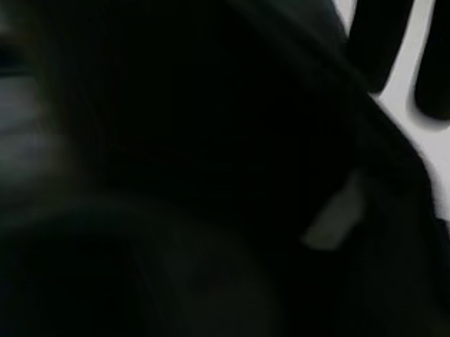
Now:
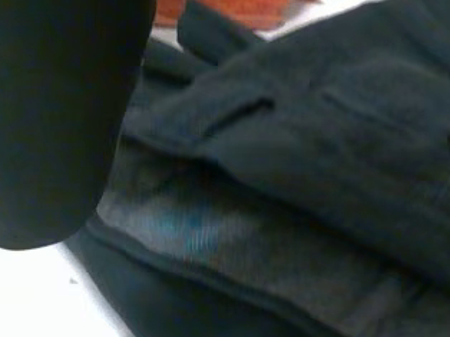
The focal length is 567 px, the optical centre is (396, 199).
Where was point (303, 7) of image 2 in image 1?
out of view
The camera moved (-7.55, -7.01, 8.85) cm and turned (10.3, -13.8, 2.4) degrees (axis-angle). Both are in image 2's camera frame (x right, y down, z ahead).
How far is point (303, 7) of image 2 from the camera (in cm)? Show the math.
Same point in image 1: out of view, so can't triangulate
Estimated depth ≈ 48.4 cm
